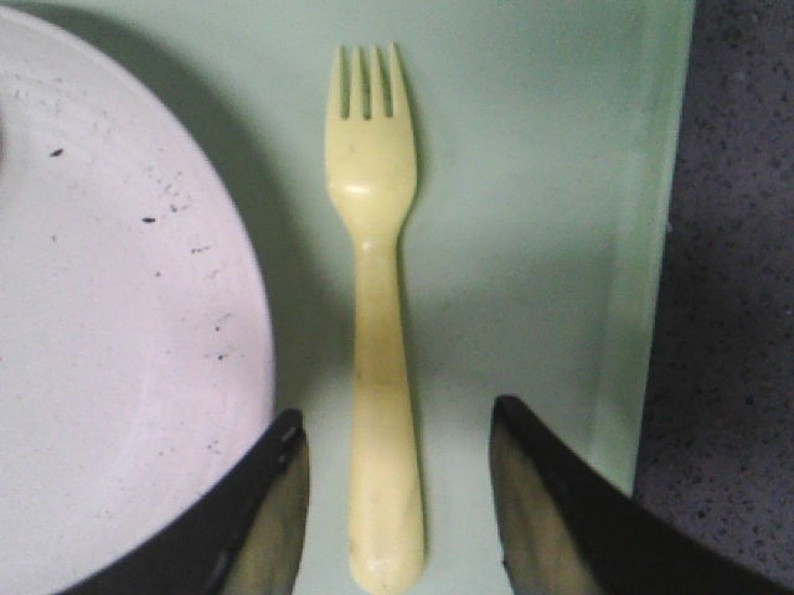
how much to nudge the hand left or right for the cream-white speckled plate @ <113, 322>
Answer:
left by 0.086 meters
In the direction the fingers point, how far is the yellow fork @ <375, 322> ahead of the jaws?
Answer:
0.063 meters
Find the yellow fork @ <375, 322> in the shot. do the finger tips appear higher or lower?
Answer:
lower
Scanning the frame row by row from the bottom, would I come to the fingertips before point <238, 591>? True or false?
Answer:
false
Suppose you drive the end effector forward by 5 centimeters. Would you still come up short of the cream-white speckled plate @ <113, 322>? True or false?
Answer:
true
